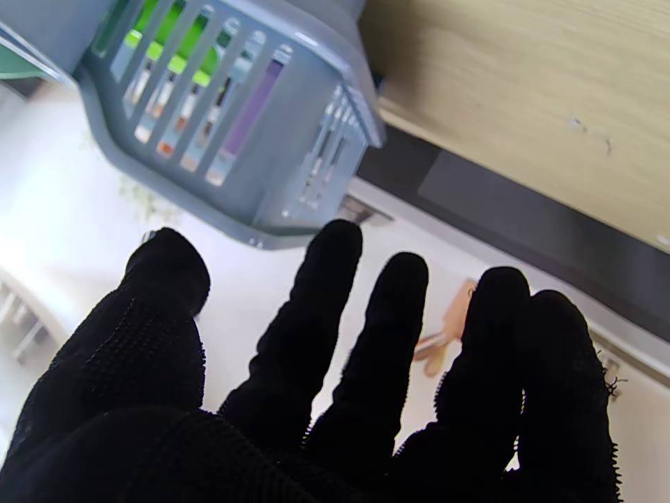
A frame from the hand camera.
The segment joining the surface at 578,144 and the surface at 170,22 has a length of 33 cm.
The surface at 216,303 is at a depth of 76 cm.
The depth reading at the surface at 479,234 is 58 cm.
